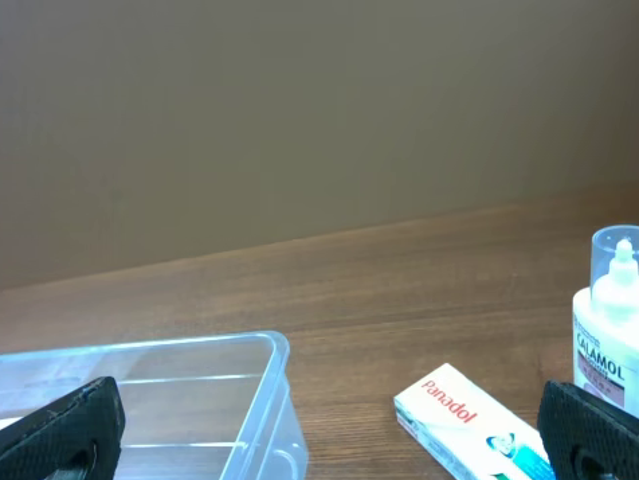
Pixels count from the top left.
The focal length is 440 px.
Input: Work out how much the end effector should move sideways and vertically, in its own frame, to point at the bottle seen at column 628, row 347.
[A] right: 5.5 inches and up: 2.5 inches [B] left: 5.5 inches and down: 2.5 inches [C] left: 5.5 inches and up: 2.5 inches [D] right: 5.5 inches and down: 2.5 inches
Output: D
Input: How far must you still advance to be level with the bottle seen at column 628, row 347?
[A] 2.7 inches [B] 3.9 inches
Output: B
